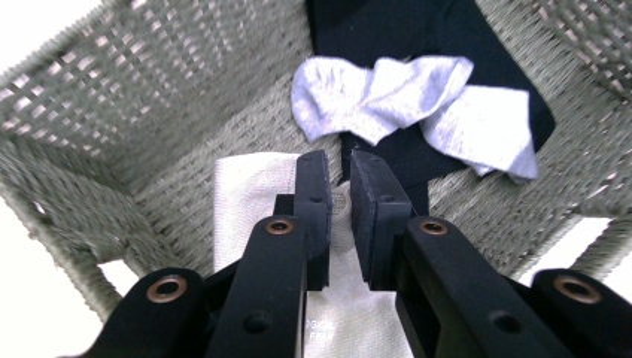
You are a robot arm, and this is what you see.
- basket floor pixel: [179, 185]
